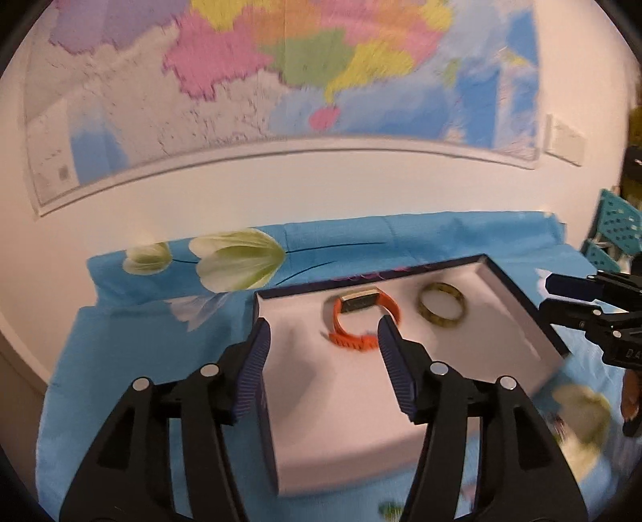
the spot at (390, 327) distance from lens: 0.11 m
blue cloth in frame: Yes
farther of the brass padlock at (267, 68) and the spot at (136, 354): Not in view
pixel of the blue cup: No blue cup visible
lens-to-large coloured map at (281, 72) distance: 0.21 m
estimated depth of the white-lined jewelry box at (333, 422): 0.16 m
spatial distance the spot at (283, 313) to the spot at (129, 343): 0.18 m
